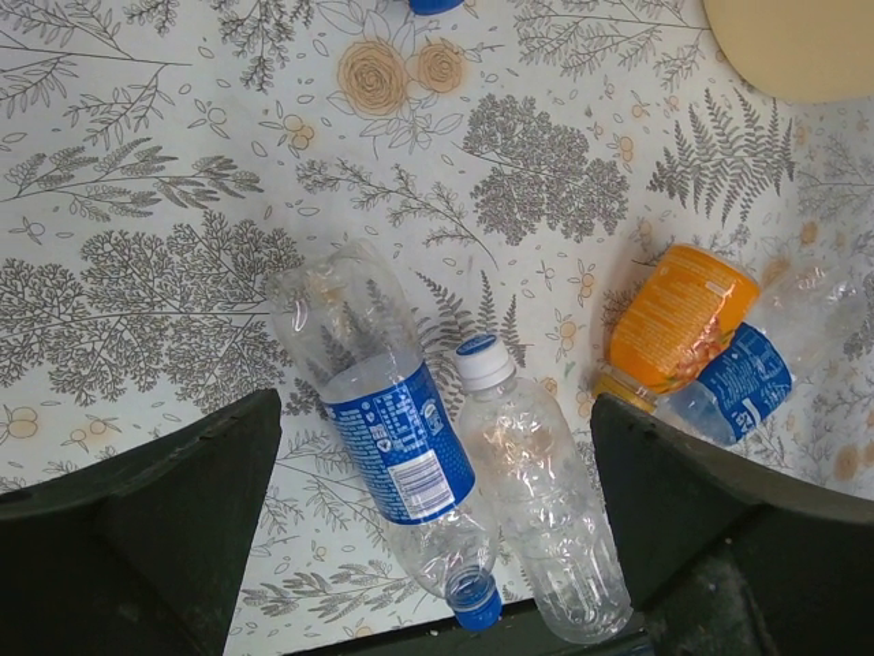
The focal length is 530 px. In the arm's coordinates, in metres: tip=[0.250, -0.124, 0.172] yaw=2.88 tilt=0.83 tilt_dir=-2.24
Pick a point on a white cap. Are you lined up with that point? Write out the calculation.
White cap: at (484, 362)
Spot straight below the gripper: (329, 341)
Error right in the image ~ 0.080 m
Error up in the image ~ -0.014 m
Image right, in the arm's axes = (cos(yaw), sin(yaw)) = (cos(2.88), sin(2.88)) = (-0.966, 0.259)
Image up, in the arm's axes = (-sin(yaw), cos(yaw)) = (-0.259, -0.966)
Move = error right * image right + error up * image up = 0.080 * (-0.966, 0.259) + (-0.014) * (-0.259, -0.966) = (-0.074, 0.034) m
Target = tip + move = (0.250, -0.124) + (-0.074, 0.034) = (0.176, -0.090) m
Length of the move = sqrt((-0.074)**2 + 0.034**2) = 0.081 m
Lined up (within 0.02 m)? 0.081 >= 0.02, so no
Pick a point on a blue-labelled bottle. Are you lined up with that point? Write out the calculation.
Blue-labelled bottle: at (344, 324)
Spot straight below the gripper: (329, 341)
Error right in the image ~ 0.011 m
Error up in the image ~ 0.007 m
Image right, in the arm's axes = (cos(yaw), sin(yaw)) = (cos(2.88), sin(2.88)) = (-0.966, 0.259)
Image up, in the arm's axes = (-sin(yaw), cos(yaw)) = (-0.259, -0.966)
Move = error right * image right + error up * image up = 0.011 * (-0.966, 0.259) + 0.007 * (-0.259, -0.966) = (-0.012, -0.004) m
Target = tip + move = (0.250, -0.124) + (-0.012, -0.004) = (0.238, -0.128) m
Length of the move = sqrt((-0.012)**2 + (-0.004)**2) = 0.013 m
Lined up (within 0.02 m)? 0.013 < 0.02, so yes
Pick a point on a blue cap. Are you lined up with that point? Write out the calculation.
Blue cap: at (484, 615)
Spot straight below the gripper: (329, 341)
Error right in the image ~ 0.085 m
Error up in the image ~ -0.164 m
Image right, in the arm's axes = (cos(yaw), sin(yaw)) = (cos(2.88), sin(2.88)) = (-0.966, 0.259)
Image up, in the arm's axes = (-sin(yaw), cos(yaw)) = (-0.259, -0.966)
Move = error right * image right + error up * image up = 0.085 * (-0.966, 0.259) + (-0.164) * (-0.259, -0.966) = (-0.040, 0.180) m
Target = tip + move = (0.250, -0.124) + (-0.040, 0.180) = (0.210, 0.056) m
Length of the move = sqrt((-0.040)**2 + 0.180**2) = 0.184 m
Lined up (within 0.02 m)? 0.184 >= 0.02, so no
